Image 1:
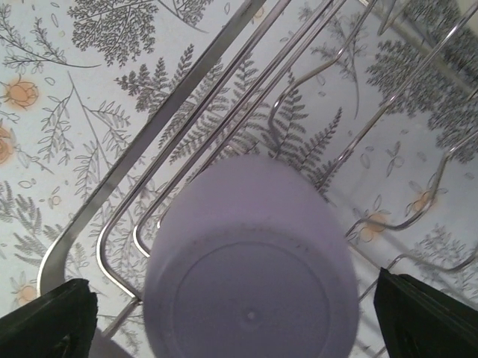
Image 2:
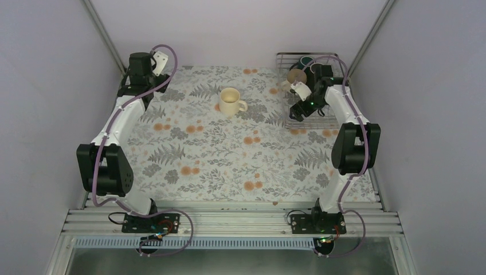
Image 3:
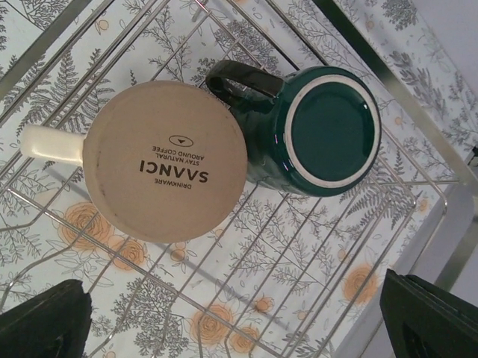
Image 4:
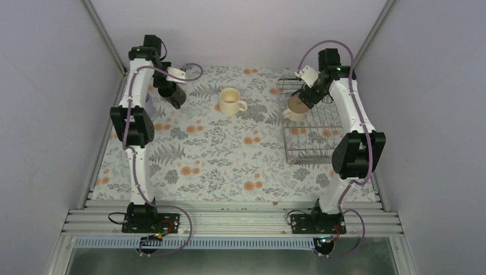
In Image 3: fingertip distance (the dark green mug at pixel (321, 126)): 12.9 cm
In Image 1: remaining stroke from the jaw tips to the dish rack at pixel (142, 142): 12.6 cm
